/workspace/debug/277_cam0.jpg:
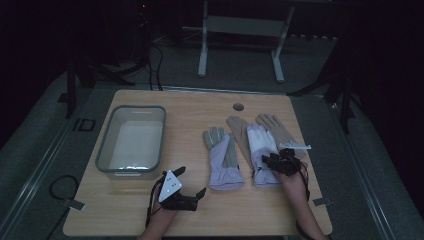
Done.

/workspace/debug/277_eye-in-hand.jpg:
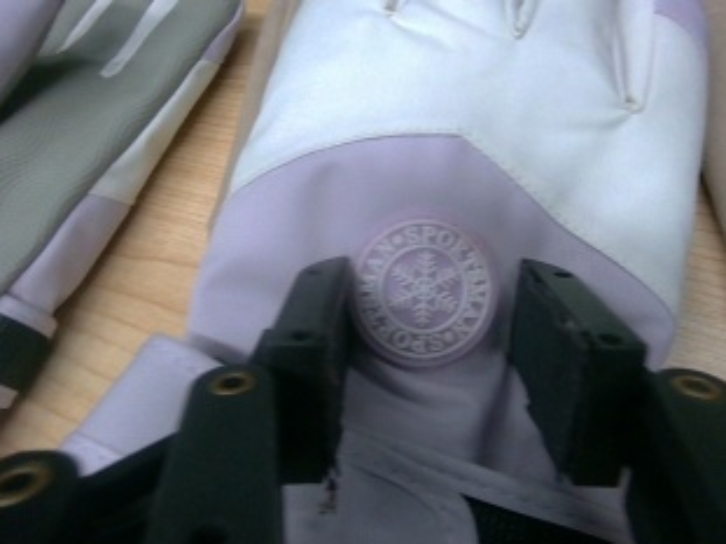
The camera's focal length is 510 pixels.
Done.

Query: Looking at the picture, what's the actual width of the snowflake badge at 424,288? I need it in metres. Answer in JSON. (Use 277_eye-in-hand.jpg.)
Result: {"result_m": 0.025}
